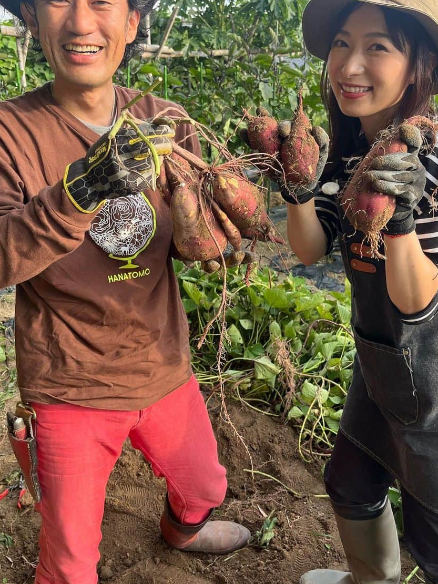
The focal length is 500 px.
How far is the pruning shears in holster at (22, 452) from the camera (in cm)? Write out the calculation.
Edge pixels: (27, 406), (34, 502)
Physical size: about 24.9 cm
Apparent size = sqrt((34 - 27)^2 + (502 - 406)^2) = 96 px
Depth = focal length * physical size / apparent size = 500 * 24.9 / 96 = 129.7 cm
